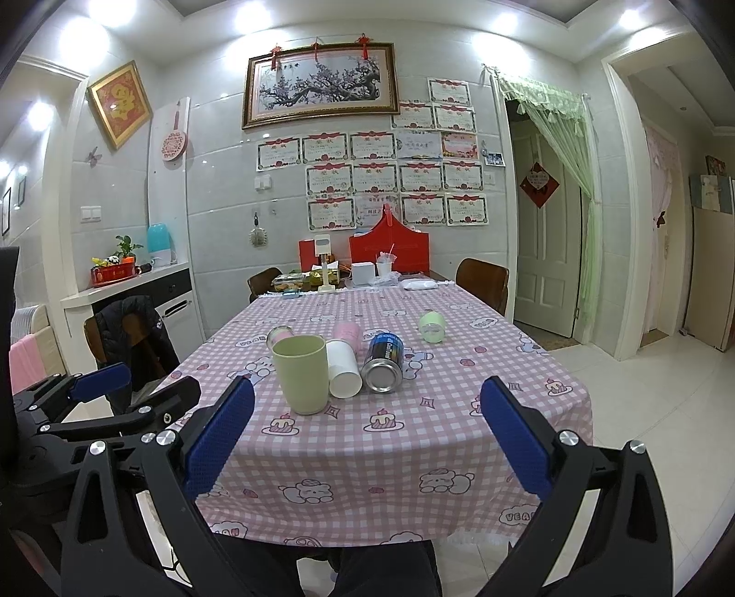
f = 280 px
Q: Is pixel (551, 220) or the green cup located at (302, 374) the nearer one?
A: the green cup located at (302, 374)
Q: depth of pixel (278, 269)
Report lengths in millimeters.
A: 1676 mm
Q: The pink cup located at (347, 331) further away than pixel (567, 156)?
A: no
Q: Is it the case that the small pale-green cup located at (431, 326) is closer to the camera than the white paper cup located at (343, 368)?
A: no
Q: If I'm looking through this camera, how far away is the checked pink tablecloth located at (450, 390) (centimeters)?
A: 43.8 cm
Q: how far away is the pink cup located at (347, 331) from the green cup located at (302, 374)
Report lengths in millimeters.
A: 222 mm
